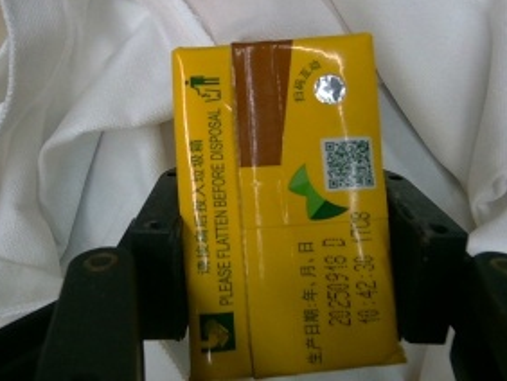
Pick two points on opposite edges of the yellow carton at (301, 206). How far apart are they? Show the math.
Physical span ≈ 3.7 cm
Endpoints: (184, 215), (385, 200)
Span in pixels = √((385 - 184)² + (215 - 200)²) = 202 px
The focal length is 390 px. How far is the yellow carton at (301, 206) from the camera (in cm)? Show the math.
Distance = focal length · physical span / span in pixels = 390 · 3.7 / 202 = 7.1 cm
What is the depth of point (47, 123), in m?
0.140
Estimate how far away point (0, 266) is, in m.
0.133
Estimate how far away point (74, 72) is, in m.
0.151
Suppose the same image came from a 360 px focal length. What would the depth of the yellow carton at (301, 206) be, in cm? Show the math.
Distance = focal length · physical span / span in pixels = 360 · 3.7 / 202 = 6.6 cm
